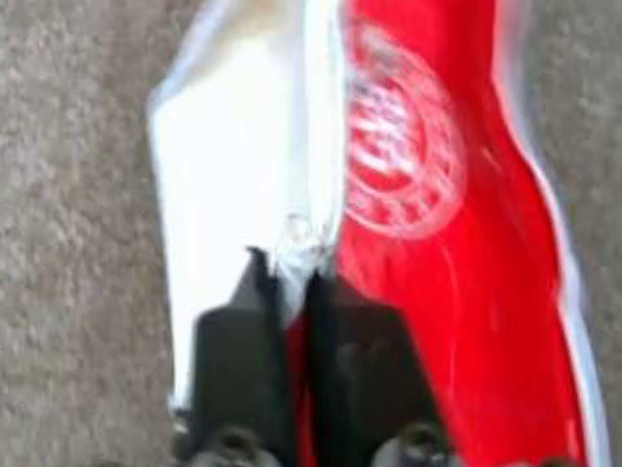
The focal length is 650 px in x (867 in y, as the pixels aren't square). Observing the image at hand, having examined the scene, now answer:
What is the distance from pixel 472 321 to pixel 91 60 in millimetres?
115

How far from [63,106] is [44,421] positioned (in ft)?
0.22

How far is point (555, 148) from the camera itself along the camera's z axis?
0.629 feet

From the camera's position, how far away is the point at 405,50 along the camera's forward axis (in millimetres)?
166

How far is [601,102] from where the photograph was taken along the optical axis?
7.90 inches

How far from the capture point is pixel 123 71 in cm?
17.9

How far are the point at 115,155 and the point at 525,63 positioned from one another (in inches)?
4.76

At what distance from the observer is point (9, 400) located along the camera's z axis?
0.468ft

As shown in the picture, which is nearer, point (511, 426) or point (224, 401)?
point (224, 401)

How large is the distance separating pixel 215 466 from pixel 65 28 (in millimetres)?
130

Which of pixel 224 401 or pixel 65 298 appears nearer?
pixel 224 401

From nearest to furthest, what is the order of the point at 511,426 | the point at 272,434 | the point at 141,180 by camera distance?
1. the point at 272,434
2. the point at 511,426
3. the point at 141,180

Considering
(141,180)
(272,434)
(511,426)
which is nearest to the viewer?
(272,434)

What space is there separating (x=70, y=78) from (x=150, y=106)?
0.078 feet

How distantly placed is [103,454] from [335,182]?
70 mm

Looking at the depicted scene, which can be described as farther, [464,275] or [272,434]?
[464,275]

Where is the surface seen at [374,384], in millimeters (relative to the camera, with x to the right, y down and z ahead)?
(10, 18, 103)

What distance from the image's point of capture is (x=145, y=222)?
16.4 centimetres

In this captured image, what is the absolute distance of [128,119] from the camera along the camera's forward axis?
0.17 meters

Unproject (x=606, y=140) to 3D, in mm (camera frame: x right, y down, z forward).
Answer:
(83, -19, 196)

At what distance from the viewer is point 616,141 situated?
7.72 inches

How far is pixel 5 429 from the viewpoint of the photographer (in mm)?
140

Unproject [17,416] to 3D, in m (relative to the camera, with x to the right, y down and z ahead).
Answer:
(-0.069, 0.032, 0.142)
